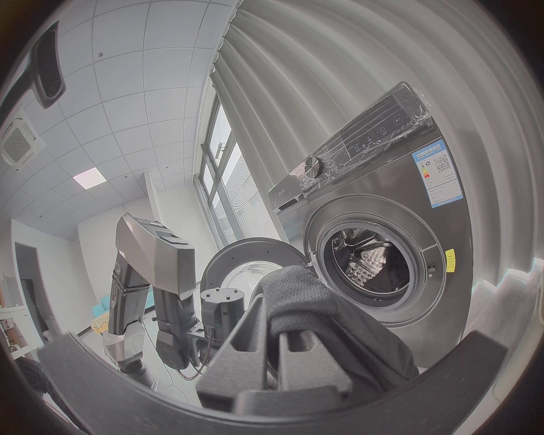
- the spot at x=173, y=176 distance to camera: 330.9 centimeters
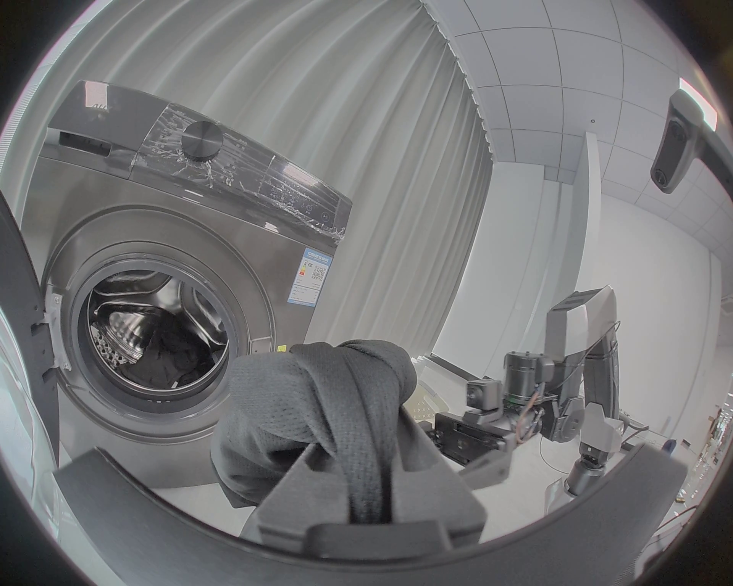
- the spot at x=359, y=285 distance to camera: 110.4 centimeters
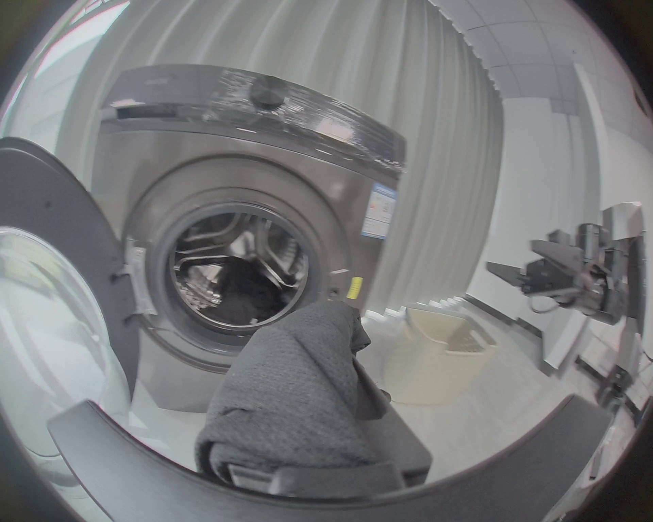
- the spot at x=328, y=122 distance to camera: 24.7 centimeters
